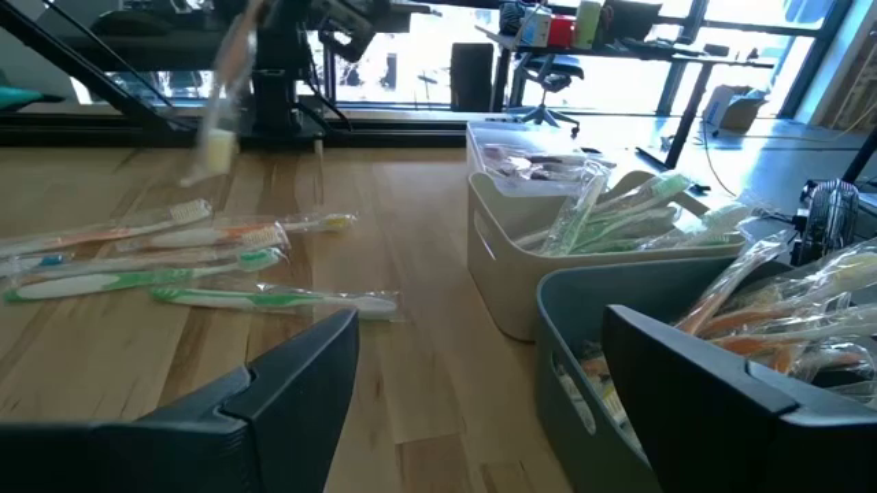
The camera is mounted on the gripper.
Q: If only the right half of the picture were blacked out, would the toothbrush near (x=96, y=282) be mostly blacked out too?
A: no
B: yes
A: A
Q: With sorted(objs, key=lambda o: o.x), would the toothbrush near (x=96, y=282) appear after or before a detection at the image's centre column?
A: after
B: before
A: B
